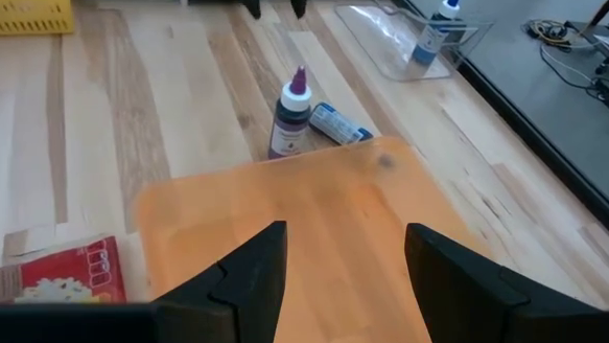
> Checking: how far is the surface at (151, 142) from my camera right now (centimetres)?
Around 37.1 cm
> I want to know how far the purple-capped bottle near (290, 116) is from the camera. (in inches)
Around 12.8 in
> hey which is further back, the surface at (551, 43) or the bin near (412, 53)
The surface at (551, 43)
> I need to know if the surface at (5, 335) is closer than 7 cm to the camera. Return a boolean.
True
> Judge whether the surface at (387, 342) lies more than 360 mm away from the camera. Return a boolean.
False
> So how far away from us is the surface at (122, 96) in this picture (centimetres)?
Around 40.4 cm
